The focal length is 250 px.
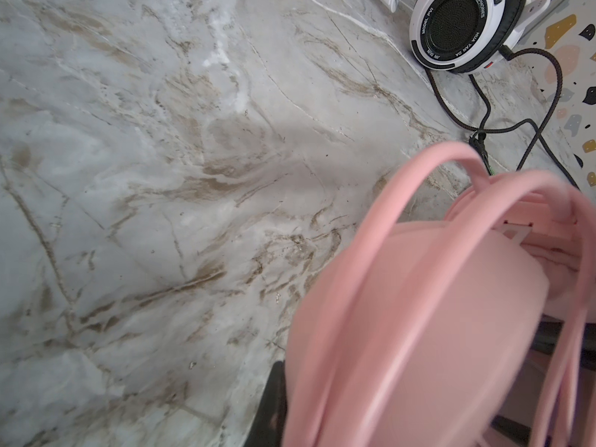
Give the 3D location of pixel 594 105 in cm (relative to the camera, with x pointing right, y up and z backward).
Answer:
(58.2, 21.7, -49.9)

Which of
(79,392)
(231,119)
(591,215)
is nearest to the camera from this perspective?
(591,215)

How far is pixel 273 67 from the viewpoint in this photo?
0.249m

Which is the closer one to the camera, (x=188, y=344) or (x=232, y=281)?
(x=188, y=344)

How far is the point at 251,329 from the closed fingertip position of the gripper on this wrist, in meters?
0.079

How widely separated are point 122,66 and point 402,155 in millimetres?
264

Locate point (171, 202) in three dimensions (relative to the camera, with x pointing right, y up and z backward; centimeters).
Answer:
(-8.6, 1.3, -17.1)

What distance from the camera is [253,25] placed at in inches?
10.12

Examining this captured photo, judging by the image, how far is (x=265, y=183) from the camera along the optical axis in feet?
0.667

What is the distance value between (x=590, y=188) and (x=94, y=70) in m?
0.741

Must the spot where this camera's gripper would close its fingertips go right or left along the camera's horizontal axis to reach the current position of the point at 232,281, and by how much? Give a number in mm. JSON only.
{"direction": "left", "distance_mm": 44}

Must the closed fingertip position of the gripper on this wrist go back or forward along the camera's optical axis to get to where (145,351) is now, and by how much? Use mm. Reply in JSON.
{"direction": "forward", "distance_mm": 48}

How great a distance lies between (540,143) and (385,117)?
34.7 cm

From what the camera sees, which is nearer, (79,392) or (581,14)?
(79,392)

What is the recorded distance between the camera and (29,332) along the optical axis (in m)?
0.125

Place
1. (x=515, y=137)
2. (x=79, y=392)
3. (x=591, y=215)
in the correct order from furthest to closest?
(x=515, y=137), (x=79, y=392), (x=591, y=215)

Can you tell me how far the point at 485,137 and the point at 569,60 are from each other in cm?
41.3

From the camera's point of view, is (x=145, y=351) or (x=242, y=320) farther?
(x=242, y=320)

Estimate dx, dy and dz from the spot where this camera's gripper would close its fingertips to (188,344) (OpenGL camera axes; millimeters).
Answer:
(-66, -13, -56)

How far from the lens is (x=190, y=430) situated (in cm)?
13.5

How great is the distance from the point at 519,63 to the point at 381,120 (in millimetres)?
458

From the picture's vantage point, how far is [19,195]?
0.466 ft

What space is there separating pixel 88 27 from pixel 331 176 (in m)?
0.210

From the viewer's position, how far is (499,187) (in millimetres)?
60

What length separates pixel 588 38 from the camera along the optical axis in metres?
0.501

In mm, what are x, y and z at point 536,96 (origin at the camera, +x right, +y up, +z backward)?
(462, 229, -493)

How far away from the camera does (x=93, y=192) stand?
0.156 meters
